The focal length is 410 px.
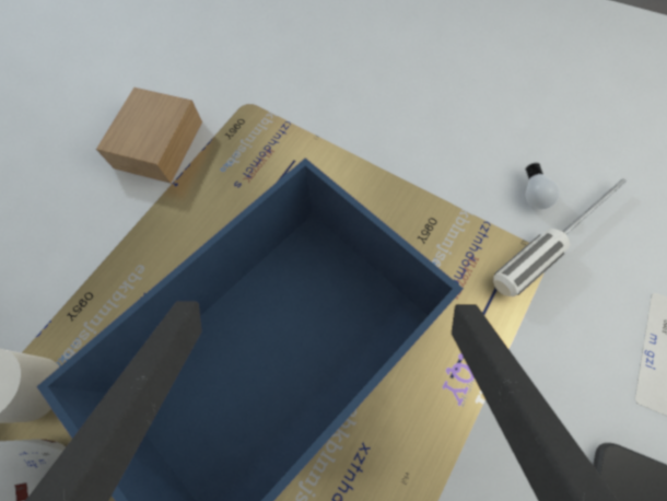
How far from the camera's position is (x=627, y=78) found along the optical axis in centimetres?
39.0

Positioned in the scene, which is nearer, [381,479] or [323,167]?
[381,479]

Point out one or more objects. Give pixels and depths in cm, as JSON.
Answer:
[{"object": "block", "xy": [151, 135], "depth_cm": 34.1}, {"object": "bin", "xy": [262, 347], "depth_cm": 29.7}, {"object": "screwdriver", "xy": [540, 254], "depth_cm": 30.1}, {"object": "bulb", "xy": [540, 188], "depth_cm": 32.1}, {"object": "cylinder", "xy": [12, 386], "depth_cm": 25.3}]

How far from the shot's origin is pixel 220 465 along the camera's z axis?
26.9 centimetres

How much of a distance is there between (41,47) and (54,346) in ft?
1.059

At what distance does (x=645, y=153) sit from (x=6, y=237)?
0.553m

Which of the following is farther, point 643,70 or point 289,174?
point 643,70

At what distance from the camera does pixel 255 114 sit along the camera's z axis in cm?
38.4

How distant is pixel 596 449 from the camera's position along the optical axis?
26.9 centimetres

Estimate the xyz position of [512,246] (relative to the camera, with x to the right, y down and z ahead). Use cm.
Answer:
(14.3, -0.3, 32.7)

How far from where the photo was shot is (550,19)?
1.386 feet

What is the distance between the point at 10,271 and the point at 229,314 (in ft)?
0.613

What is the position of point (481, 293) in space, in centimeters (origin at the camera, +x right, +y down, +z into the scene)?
(11.3, 3.3, 31.3)

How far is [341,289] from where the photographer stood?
0.313m

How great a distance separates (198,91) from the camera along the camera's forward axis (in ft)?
1.300

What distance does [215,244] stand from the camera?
0.836 ft

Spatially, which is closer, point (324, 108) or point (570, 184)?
point (570, 184)

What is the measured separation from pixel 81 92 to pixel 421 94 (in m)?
0.332
